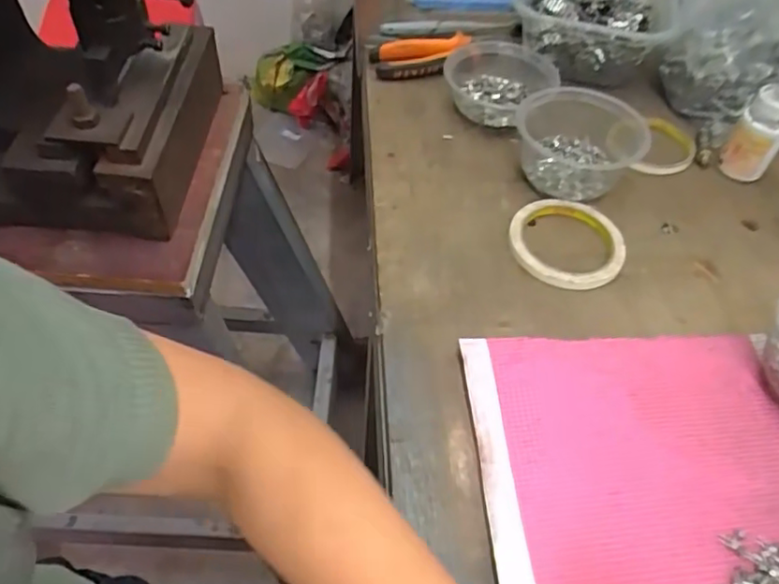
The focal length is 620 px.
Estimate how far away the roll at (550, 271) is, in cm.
53.9
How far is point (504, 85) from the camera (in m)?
0.629
